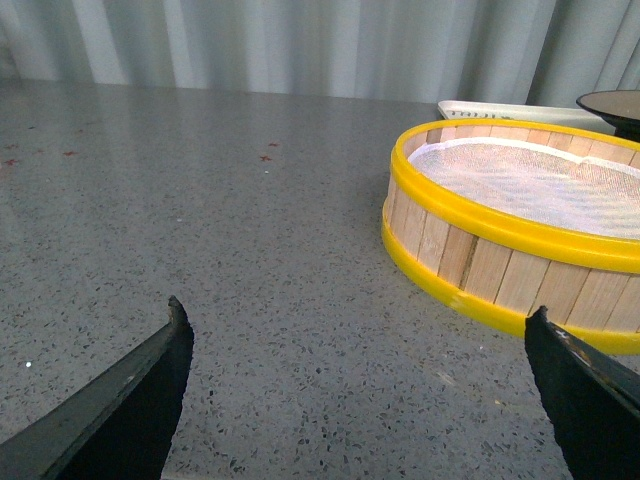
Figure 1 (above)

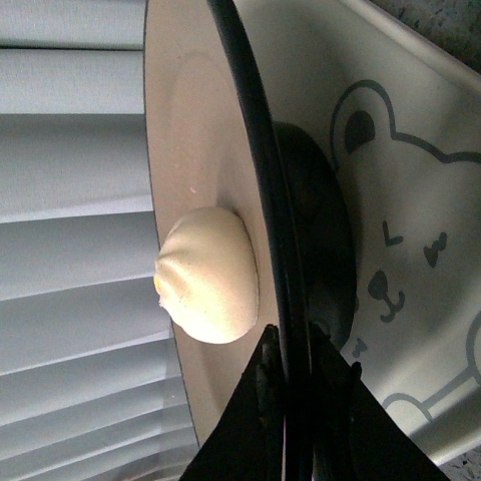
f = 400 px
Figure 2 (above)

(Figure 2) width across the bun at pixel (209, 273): 0.043m
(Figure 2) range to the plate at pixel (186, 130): 0.201m
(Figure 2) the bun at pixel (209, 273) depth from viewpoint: 0.154m
